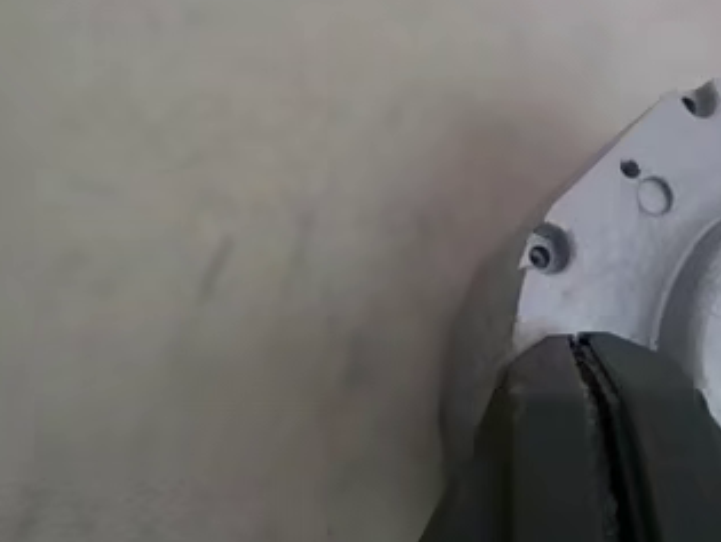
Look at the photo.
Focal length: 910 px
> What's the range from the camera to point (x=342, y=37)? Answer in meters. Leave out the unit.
0.139
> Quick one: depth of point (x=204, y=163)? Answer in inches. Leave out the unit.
4.8
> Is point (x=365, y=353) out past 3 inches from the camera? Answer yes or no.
Yes
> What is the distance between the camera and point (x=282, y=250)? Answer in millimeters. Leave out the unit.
123
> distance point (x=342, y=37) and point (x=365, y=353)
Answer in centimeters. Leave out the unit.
5.0
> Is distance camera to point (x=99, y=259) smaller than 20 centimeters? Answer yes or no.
Yes
